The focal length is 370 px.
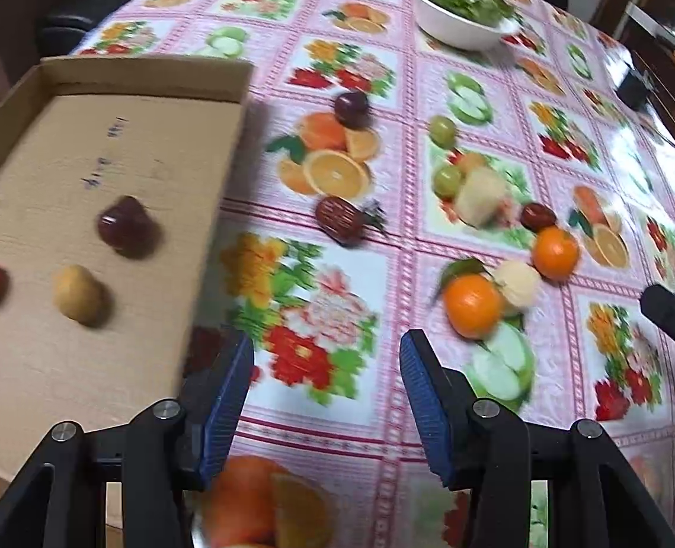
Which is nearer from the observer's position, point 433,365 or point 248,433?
point 433,365

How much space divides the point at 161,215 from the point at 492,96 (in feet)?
1.075

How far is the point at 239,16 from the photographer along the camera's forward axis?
31.9 cm

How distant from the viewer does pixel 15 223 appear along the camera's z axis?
6.55 inches

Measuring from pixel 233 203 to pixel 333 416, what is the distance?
0.135 meters

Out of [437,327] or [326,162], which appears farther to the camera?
[326,162]

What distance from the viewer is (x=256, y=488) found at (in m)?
0.142

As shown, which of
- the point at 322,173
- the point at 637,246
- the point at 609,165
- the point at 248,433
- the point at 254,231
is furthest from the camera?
the point at 609,165

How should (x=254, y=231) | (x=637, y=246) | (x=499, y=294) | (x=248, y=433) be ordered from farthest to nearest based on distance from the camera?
1. (x=637, y=246)
2. (x=254, y=231)
3. (x=499, y=294)
4. (x=248, y=433)

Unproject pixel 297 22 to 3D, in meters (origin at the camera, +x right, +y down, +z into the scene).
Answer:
(-0.043, -0.274, 0.330)

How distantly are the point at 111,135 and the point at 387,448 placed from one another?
26.6cm

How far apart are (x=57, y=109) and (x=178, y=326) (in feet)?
0.757

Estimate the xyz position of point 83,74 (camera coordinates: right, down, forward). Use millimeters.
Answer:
(-211, -161, 214)

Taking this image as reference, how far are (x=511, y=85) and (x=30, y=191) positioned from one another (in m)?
0.468

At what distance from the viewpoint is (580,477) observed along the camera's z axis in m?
0.054

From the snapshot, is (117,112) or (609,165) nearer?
(117,112)

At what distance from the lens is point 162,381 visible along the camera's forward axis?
15.2 centimetres

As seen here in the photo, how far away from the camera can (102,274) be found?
0.550 ft

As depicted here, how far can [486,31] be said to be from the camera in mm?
306

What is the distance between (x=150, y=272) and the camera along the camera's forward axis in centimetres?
17.5

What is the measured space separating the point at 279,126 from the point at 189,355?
6.83 inches

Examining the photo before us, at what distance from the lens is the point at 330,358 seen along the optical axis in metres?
0.179

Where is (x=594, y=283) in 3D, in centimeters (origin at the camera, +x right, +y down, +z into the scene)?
(19.9, 1.2, 23.2)
